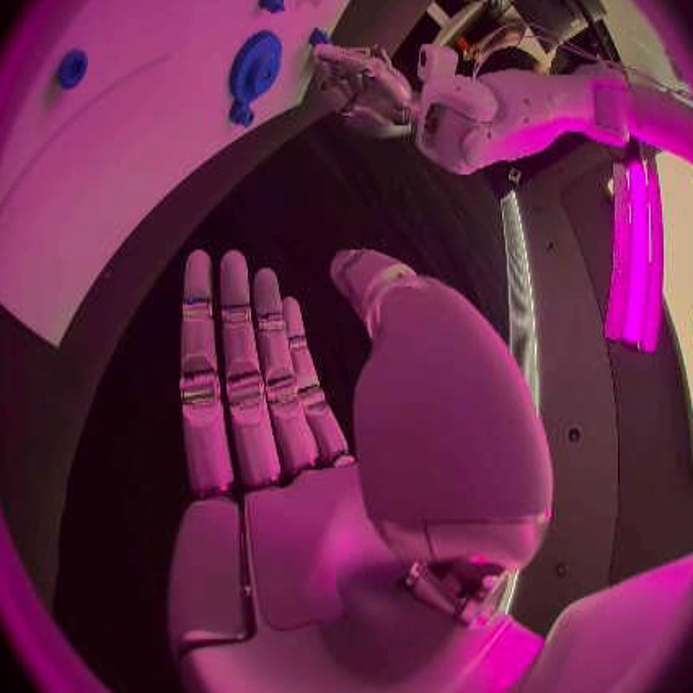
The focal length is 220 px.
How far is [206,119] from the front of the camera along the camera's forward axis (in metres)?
0.129

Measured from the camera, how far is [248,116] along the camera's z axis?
15.8 centimetres

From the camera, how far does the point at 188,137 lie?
0.409ft

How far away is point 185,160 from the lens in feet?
0.455

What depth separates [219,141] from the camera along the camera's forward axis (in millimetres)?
165

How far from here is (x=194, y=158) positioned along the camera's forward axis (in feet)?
0.490
